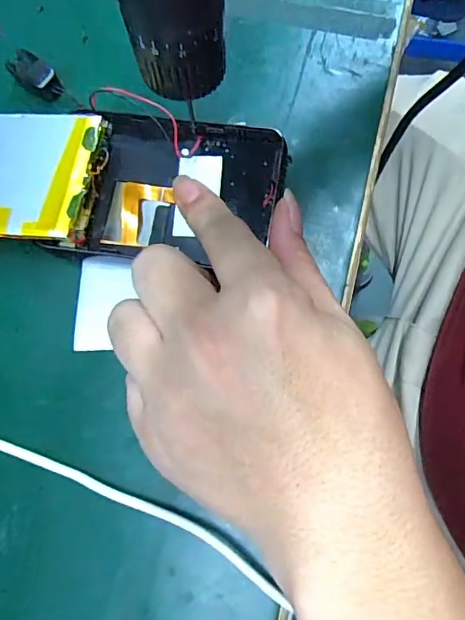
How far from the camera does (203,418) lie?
15.8 centimetres

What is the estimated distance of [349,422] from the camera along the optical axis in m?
0.155

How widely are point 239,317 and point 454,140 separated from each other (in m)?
0.327

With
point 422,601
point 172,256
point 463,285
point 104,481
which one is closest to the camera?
point 422,601

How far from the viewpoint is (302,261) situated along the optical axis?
0.195 m

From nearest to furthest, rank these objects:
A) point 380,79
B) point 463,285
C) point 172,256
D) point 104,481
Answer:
point 172,256 → point 104,481 → point 380,79 → point 463,285

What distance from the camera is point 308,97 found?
0.237m

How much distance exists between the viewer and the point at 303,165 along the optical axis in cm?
23.2

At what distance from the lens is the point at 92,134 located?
21.9cm

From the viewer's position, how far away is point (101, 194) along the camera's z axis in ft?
0.749

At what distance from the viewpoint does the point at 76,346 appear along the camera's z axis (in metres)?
0.219

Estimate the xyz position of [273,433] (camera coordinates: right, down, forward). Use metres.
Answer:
(0.013, 0.039, 0.155)

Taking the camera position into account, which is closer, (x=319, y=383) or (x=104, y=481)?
(x=319, y=383)

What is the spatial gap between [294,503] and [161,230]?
0.430 feet

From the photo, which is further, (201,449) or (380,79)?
(380,79)

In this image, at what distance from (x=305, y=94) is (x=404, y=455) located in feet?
0.584

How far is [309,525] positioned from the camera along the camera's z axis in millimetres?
155

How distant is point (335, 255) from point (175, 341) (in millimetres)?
95

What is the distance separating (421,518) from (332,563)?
33mm

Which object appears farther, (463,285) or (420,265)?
(420,265)

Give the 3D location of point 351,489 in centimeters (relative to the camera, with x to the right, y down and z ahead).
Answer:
(3.8, 5.6, 15.3)

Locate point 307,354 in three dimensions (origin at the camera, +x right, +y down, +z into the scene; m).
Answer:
(0.024, 0.014, 0.154)

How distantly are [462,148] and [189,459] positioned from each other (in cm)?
35.3
